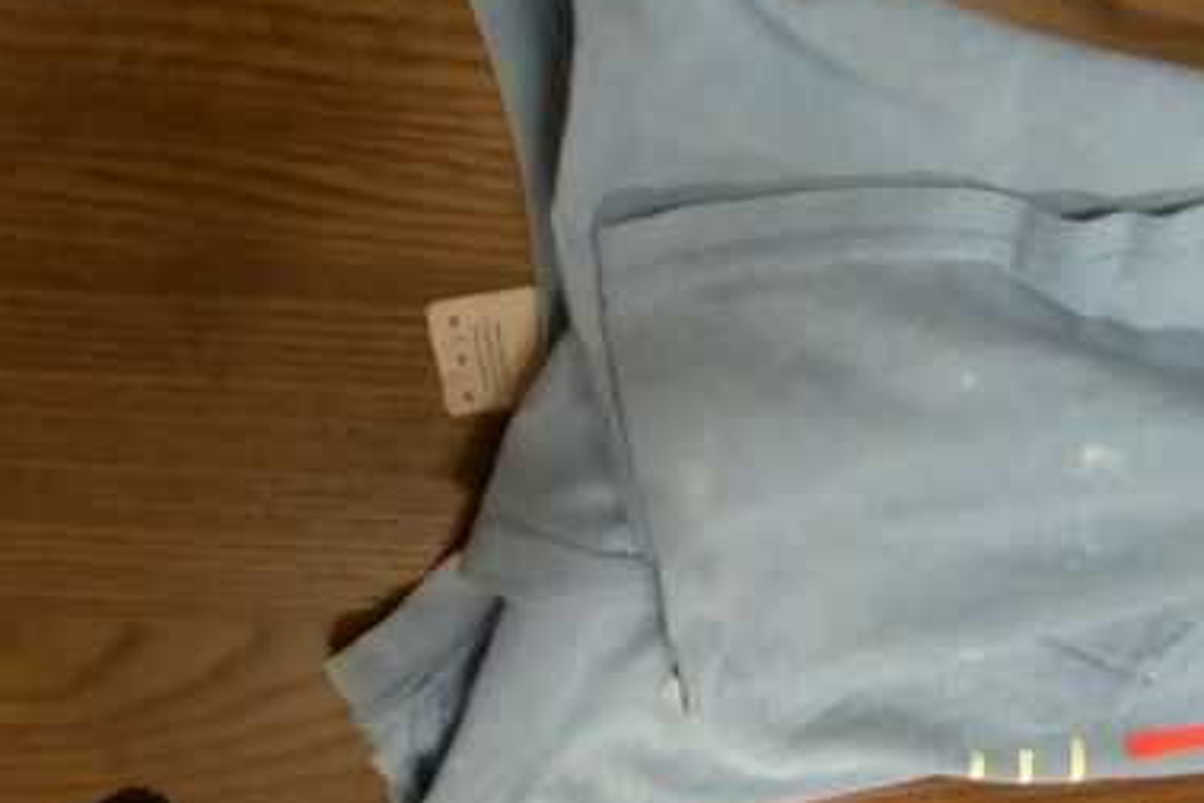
Horizontal centring requires the light blue T-shirt located at (982, 485) to move toward the left.
direction to move the light blue T-shirt located at (982, 485) to reach the small white label, left or right: left
The small white label is the target; the vertical direction the light blue T-shirt located at (982, 485) needs to travel in the image is up.
